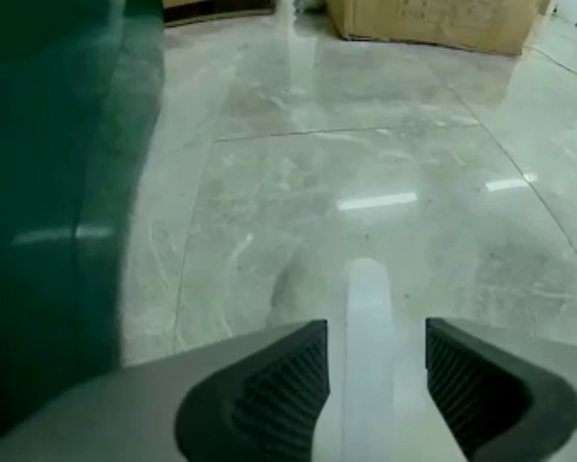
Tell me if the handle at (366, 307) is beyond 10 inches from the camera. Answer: no
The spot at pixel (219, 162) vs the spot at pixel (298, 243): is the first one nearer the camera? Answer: no
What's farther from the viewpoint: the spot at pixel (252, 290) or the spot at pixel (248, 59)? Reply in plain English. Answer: Farther: the spot at pixel (248, 59)
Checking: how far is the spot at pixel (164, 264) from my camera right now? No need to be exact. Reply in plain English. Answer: Approximately 10 inches.
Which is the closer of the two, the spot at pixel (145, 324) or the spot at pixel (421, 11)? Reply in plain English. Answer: Closer: the spot at pixel (145, 324)
